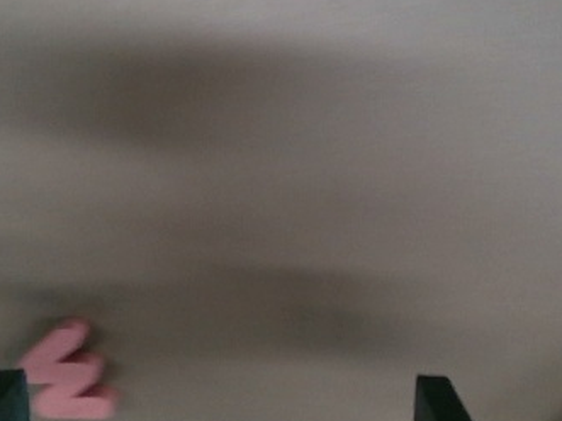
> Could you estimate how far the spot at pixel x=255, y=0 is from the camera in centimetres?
20.2
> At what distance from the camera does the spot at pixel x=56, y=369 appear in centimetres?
22.6
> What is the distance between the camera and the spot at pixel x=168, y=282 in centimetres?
22.7
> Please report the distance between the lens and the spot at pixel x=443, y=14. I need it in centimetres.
20.6
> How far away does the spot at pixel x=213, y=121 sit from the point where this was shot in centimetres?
21.2
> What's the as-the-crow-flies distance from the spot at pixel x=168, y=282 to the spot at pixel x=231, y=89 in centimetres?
7.0
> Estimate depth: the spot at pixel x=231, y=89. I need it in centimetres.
20.9
